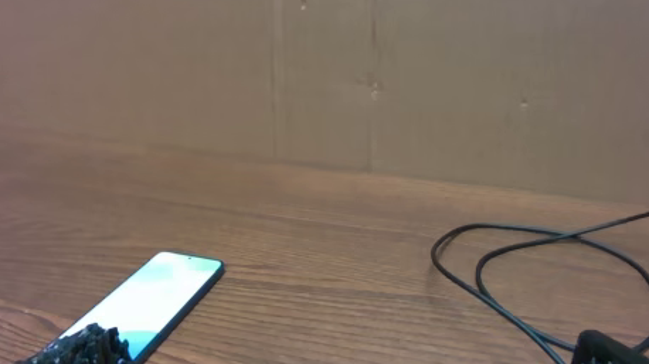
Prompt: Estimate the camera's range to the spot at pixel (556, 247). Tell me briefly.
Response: The distance between the lens and the spot at pixel (556, 247) is 464 millimeters.

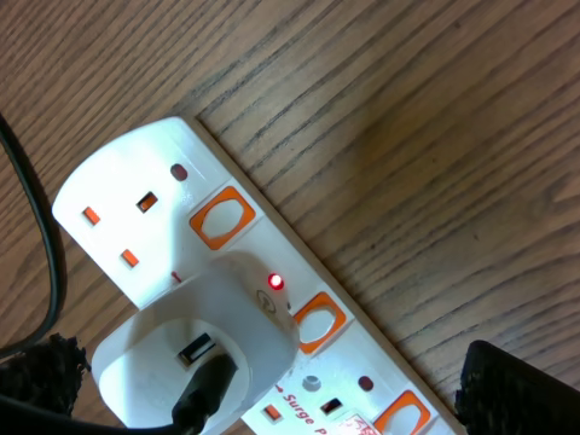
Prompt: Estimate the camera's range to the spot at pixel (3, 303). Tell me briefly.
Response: The distance between the lens and the spot at pixel (3, 303) is 193 millimeters.

